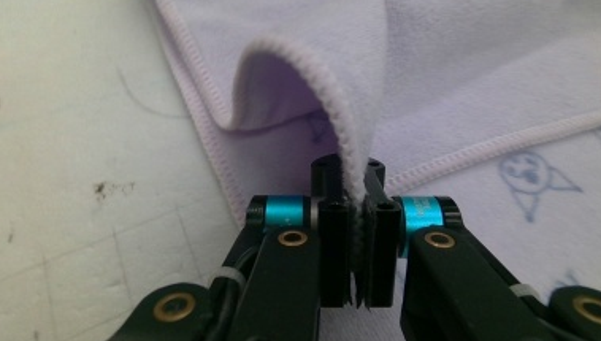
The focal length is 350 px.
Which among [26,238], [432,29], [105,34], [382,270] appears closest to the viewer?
[382,270]

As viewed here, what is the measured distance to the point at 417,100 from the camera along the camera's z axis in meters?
0.14

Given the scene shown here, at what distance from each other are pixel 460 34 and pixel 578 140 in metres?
0.07

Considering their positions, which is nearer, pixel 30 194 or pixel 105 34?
pixel 30 194

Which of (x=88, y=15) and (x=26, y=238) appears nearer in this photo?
(x=26, y=238)

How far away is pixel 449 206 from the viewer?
81mm

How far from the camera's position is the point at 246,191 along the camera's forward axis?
119 millimetres

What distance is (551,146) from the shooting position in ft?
0.45

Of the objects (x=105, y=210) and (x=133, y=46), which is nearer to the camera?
(x=105, y=210)

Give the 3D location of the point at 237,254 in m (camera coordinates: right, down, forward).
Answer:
(-0.014, 0.018, 0.074)

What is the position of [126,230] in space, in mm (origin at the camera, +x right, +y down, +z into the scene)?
(-55, 19, 110)

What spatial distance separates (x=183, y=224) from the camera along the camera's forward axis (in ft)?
0.37

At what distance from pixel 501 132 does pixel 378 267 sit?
9.8cm

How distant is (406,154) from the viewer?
13.1 centimetres

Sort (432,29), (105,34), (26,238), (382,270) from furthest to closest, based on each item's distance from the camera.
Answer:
(105,34), (432,29), (26,238), (382,270)

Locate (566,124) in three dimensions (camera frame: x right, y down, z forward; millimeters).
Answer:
(116, -20, 145)

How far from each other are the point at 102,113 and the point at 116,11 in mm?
61

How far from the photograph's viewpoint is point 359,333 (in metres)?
0.10

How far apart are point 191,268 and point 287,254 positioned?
5.1cm

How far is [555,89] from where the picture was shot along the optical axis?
0.15 m

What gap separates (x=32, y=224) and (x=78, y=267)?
0.02 m

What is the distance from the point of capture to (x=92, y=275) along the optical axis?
102 mm

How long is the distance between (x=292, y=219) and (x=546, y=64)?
16.0 centimetres
